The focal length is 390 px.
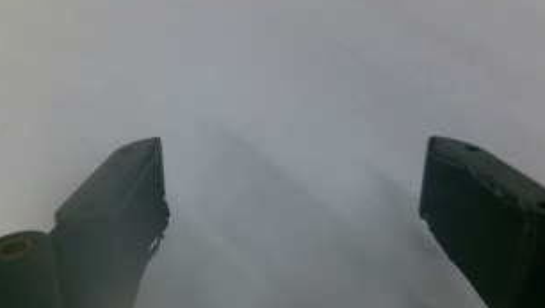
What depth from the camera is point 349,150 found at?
0.412ft

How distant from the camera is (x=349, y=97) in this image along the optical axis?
132 mm

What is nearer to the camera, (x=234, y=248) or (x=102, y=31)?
(x=234, y=248)

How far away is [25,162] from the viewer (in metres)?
0.129

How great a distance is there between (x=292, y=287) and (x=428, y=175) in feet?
0.166

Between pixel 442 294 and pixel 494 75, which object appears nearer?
pixel 442 294

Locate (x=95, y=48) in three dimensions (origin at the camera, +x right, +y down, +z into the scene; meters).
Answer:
(-0.068, -0.040, 0.143)

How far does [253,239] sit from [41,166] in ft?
0.251

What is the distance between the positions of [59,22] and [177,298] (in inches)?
4.55

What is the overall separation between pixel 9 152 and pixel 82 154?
2.7cm

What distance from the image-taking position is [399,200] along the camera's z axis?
120 millimetres

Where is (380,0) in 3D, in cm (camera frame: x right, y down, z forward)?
(4.0, -5.7, 14.4)

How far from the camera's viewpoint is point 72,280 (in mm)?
65

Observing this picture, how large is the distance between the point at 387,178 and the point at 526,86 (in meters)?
0.057

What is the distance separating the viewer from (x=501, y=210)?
7.0 centimetres

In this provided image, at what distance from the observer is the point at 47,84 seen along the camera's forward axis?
0.456ft

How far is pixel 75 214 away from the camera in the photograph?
0.207 feet

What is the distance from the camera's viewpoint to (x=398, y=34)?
139 mm

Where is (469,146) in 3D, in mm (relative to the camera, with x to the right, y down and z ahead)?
(43, -2, 87)

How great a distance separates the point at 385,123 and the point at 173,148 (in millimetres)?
71
